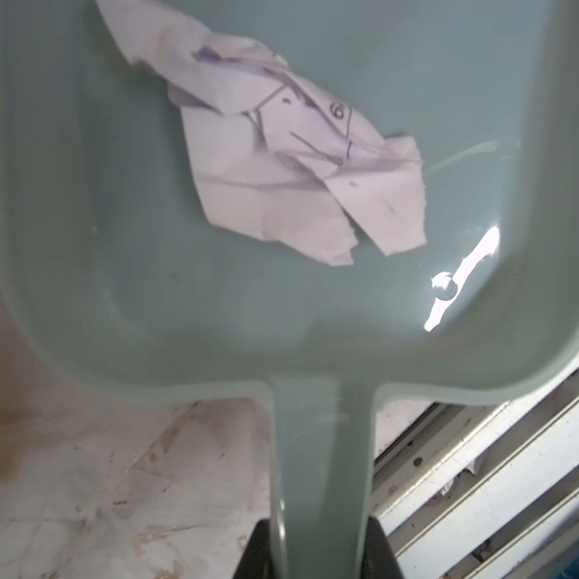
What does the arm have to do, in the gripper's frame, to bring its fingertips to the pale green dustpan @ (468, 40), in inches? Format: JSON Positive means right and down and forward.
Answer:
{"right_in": 1.5, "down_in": -3.9, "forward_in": 2.0}
